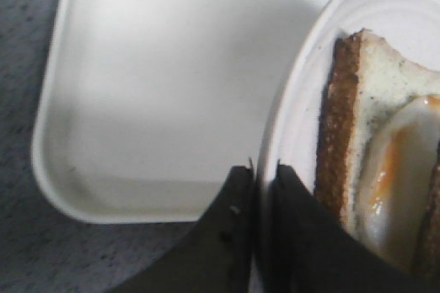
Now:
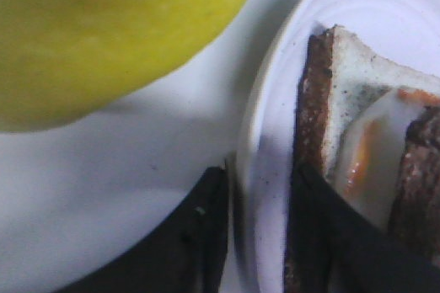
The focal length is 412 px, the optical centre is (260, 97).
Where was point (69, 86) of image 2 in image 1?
out of view
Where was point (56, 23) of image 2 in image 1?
out of view
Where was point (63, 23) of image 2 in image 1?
out of view
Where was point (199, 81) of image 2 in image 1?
out of view
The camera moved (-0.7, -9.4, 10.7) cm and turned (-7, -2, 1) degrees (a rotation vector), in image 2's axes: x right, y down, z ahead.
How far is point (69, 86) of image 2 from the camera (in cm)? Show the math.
In image 1: out of view, so can't triangulate
Estimated depth ≈ 7.1 cm
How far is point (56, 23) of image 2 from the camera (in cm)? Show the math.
In image 1: out of view, so can't triangulate
Estimated depth ≈ 6.4 cm
